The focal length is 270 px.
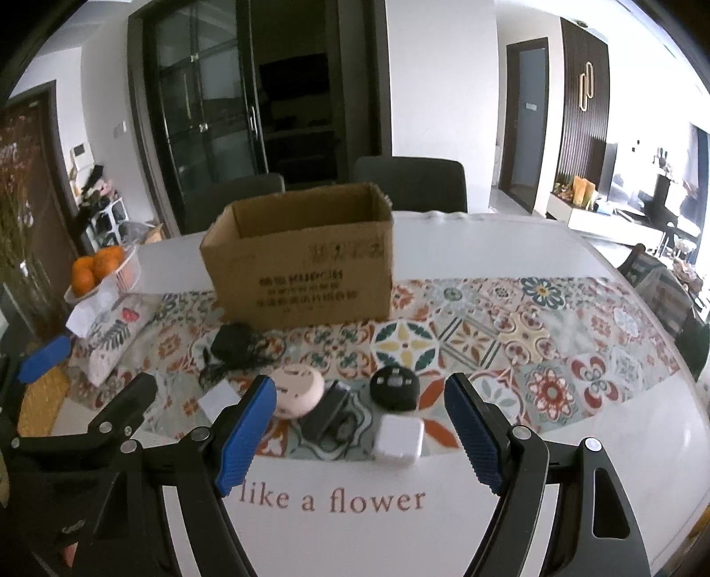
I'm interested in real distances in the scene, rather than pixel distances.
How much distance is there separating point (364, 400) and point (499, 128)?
3.836 m

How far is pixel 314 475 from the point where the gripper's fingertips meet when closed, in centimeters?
17.1

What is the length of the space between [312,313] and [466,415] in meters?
0.294

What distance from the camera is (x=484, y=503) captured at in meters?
0.191

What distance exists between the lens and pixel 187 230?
745 mm

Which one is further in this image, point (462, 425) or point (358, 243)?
point (358, 243)

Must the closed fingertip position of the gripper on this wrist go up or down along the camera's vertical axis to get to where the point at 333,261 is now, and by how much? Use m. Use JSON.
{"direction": "up", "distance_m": 0.087}

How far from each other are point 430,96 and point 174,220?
1.812 metres

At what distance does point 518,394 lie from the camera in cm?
27.8

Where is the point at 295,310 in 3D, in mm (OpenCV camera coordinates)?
(-84, 7, 359)

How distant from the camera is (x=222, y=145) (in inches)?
51.34

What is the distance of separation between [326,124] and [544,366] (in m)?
3.006

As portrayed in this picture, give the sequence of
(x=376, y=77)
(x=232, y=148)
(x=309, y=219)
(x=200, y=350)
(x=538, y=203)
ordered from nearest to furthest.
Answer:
(x=200, y=350) < (x=309, y=219) < (x=376, y=77) < (x=232, y=148) < (x=538, y=203)

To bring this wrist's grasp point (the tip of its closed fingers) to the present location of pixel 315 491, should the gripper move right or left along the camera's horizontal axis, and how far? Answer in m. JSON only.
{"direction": "left", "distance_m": 0.043}

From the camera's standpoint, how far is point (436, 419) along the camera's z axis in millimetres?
270

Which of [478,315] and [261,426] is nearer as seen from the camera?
[261,426]

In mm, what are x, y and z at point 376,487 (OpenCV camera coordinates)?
(17, 172, 219)

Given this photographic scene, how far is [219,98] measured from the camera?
1.097 metres

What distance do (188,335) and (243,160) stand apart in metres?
1.429

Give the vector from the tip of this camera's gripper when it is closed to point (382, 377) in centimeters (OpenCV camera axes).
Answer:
(2.4, 4.1, 15.8)

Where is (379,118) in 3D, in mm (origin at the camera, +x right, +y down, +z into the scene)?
(106, -968, 1176)

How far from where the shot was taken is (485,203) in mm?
1476

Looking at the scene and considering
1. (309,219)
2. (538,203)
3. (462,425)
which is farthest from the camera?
(538,203)

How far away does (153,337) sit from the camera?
38.0 centimetres

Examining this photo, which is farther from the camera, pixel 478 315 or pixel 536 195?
pixel 536 195

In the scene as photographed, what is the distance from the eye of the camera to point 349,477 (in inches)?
8.98

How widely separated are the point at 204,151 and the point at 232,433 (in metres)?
1.845
